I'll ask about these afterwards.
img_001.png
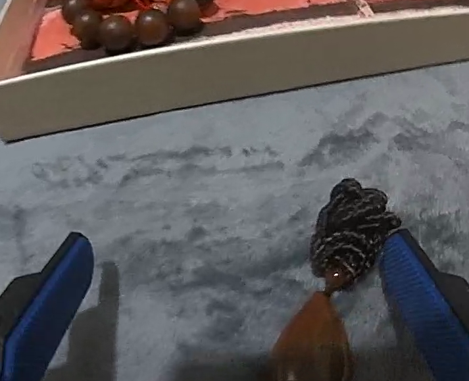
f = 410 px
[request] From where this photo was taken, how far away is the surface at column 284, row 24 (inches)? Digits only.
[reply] 8.2
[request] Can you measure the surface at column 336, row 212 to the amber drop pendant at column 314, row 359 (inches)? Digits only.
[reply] 1.8
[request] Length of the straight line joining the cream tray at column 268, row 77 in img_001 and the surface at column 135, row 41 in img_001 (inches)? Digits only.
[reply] 3.2
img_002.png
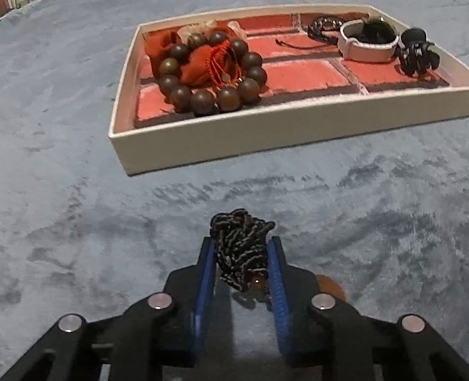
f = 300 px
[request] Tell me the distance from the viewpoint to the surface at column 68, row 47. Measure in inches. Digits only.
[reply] 15.8
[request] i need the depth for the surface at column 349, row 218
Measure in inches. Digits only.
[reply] 6.3
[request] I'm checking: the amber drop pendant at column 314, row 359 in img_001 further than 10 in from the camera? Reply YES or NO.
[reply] NO
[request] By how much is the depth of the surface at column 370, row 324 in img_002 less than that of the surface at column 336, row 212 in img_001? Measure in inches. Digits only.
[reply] 2.3
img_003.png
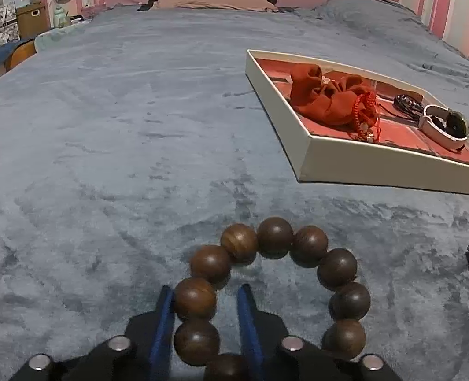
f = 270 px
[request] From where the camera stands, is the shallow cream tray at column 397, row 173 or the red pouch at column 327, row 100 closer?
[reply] shallow cream tray
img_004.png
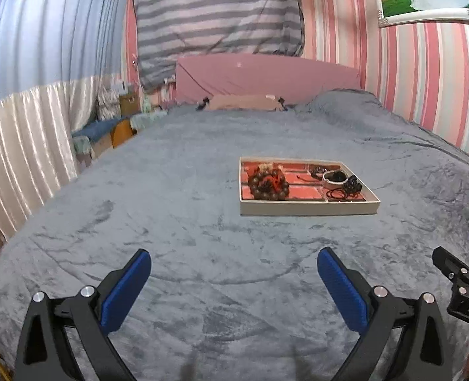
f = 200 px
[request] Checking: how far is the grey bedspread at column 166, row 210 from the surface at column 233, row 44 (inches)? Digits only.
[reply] 77.8
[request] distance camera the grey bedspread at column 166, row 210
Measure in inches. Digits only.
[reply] 16.5
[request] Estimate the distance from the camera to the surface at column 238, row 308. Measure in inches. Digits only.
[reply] 9.2
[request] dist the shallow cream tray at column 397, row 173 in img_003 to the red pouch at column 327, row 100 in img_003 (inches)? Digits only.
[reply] 3.9
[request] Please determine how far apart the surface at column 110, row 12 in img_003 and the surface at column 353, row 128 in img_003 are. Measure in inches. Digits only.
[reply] 58.8
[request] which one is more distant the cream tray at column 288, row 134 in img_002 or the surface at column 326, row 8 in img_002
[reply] surface at column 326, row 8 in img_002
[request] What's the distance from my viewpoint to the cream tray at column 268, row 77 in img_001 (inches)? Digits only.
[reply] 6.7
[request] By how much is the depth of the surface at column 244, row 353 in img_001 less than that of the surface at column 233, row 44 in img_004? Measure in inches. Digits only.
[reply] 61.1
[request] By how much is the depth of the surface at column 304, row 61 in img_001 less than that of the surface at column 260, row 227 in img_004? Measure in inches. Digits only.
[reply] 8.2
